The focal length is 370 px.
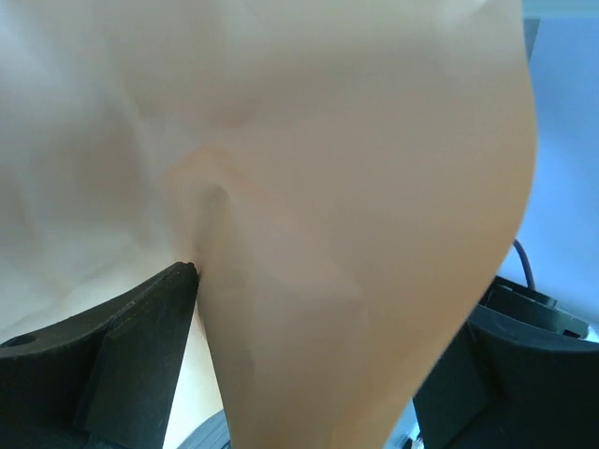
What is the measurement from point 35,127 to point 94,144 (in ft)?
0.059

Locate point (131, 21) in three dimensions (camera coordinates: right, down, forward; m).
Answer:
(-0.057, -0.069, 0.122)

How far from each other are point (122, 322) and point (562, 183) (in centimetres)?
62.6

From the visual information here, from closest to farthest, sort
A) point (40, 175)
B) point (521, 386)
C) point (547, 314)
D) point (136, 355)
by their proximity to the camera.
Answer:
point (521, 386)
point (136, 355)
point (40, 175)
point (547, 314)

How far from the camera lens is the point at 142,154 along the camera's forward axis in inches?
5.60

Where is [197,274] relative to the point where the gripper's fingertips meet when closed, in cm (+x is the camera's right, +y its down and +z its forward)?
(-3.9, 0.2, 0.4)

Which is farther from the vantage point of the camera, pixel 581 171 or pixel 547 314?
pixel 581 171

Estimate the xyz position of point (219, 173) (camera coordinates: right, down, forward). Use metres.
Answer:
(-0.035, -0.023, 0.160)

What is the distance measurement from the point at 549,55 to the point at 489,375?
0.535 m

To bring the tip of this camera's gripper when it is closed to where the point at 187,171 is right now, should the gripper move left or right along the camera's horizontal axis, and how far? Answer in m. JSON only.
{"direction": "left", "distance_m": 0.045}

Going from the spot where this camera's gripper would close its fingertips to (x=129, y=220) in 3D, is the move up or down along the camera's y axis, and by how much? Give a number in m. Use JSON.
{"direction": "up", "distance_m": 0.021}

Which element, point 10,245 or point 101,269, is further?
point 101,269

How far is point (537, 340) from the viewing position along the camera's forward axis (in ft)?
0.234

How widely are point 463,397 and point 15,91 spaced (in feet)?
0.480

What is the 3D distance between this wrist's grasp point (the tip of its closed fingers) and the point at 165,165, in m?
0.068

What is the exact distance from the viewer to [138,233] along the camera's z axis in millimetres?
152

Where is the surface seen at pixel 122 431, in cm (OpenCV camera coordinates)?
(-4.2, 4.8, 8.5)

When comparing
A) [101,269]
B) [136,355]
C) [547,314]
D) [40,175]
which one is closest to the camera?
[136,355]

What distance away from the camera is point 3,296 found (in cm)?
12.4

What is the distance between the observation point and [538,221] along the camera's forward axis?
590 mm

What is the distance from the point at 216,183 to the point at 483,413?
0.401 feet

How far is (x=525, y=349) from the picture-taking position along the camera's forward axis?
0.205 ft

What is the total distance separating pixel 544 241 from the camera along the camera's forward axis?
602 millimetres

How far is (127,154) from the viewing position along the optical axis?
13.8 cm

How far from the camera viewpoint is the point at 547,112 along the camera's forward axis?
49.4 cm

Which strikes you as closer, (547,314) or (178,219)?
(178,219)

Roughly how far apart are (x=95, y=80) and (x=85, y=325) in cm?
8.3
